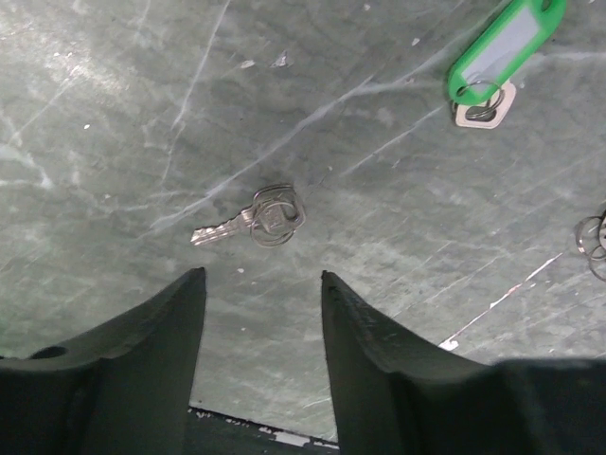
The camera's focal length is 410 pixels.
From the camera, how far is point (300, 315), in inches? 9.1 inches
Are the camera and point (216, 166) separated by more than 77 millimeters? yes
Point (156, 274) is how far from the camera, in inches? 7.7 inches
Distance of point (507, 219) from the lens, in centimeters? 21.4 centimeters
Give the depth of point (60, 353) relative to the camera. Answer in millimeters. 72 millimeters
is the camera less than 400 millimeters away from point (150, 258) yes
